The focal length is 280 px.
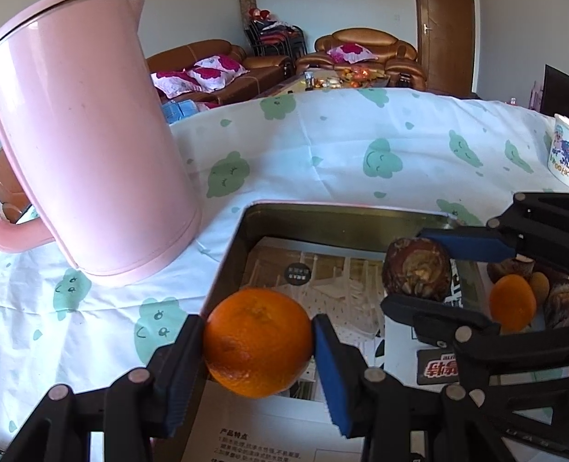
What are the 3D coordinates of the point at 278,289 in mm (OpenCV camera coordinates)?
(-4, 40, 188)

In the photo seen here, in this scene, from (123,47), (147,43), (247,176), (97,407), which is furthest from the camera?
(147,43)

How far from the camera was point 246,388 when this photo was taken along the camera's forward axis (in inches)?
3.65

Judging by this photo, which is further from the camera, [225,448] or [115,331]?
[115,331]

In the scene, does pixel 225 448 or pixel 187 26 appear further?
pixel 187 26

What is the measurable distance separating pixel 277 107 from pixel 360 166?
12.1 cm

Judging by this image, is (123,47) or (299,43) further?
(299,43)

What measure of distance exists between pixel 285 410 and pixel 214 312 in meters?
0.072

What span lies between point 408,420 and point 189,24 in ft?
12.092

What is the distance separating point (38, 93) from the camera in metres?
0.105

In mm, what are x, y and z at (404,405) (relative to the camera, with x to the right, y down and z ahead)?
(34, 46, 61)

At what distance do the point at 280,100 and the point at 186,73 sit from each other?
92.82 inches

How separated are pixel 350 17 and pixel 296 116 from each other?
411.0 cm

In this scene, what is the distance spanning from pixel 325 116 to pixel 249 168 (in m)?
0.115

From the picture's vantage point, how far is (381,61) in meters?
2.849

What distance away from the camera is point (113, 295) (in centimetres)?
19.6

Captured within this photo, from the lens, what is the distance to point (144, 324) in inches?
6.83

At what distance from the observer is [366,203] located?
10.10 inches

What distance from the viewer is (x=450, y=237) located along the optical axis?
5.08 inches

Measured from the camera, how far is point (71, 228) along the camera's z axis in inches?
6.58

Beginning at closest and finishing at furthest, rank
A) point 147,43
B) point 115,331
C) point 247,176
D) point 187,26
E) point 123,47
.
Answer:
point 123,47, point 115,331, point 247,176, point 147,43, point 187,26

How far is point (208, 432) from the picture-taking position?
11.8cm

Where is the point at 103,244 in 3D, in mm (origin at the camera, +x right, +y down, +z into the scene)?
(-136, 9, 182)
